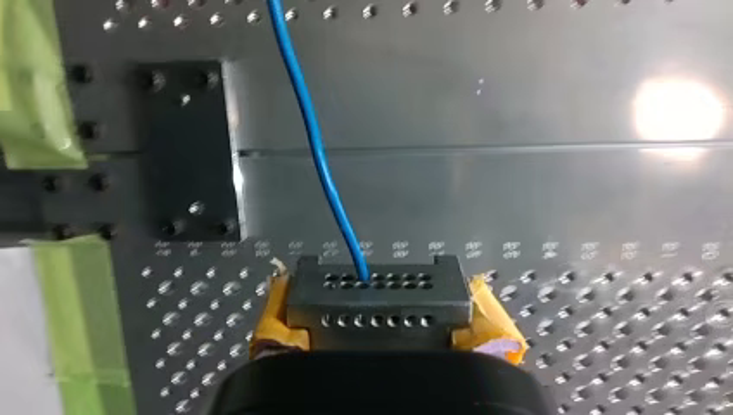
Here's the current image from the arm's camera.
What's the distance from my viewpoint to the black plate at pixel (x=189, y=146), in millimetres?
It's 285 millimetres away.

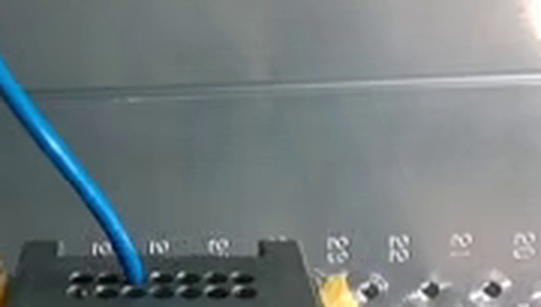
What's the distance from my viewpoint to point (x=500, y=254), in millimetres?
It's 312 millimetres away.

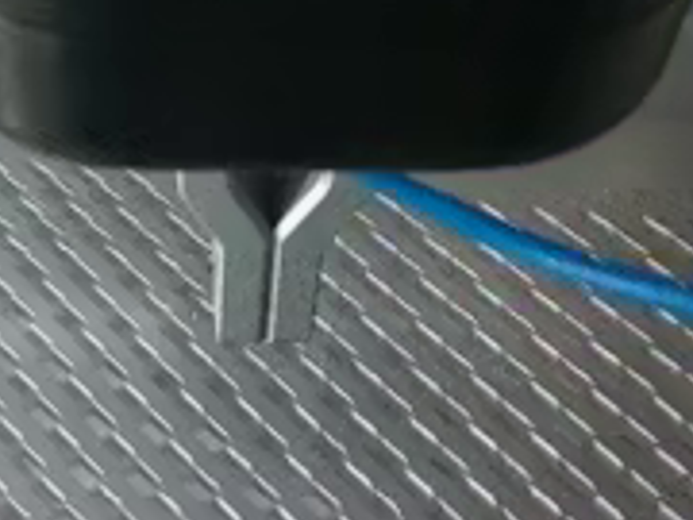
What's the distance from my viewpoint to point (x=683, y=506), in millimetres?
It's 396 millimetres away.

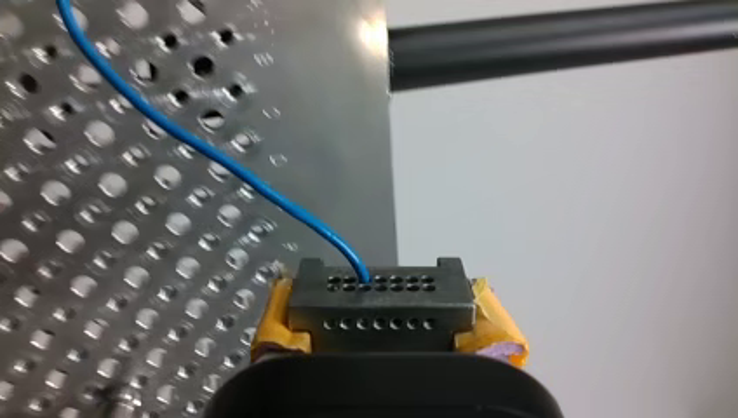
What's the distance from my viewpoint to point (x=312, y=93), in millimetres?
It's 210 millimetres away.

